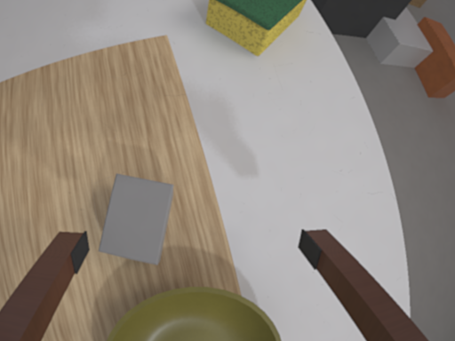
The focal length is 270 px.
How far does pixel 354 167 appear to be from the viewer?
0.204 metres

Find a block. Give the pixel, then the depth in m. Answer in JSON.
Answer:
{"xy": [137, 218], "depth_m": 0.130}

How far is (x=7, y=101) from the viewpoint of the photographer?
16.2 centimetres

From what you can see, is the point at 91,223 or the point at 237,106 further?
the point at 237,106

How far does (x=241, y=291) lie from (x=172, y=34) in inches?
8.04

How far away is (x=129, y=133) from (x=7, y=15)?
215mm

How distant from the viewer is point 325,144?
0.204m

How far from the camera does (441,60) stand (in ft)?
4.108

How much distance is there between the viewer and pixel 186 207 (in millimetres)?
169

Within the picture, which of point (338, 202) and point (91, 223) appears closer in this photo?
point (91, 223)

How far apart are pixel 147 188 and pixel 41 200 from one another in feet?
0.272

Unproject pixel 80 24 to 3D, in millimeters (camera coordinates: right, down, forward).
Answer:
(-126, -136, 195)

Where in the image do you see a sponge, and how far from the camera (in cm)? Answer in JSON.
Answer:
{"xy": [256, 6], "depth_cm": 18.2}

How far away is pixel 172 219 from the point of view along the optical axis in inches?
6.49

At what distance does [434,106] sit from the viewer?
1440 millimetres

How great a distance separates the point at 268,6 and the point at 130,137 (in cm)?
14.7

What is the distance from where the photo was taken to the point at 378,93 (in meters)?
1.320

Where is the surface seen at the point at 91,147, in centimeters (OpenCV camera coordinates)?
(-9.2, -1.7, 16.7)
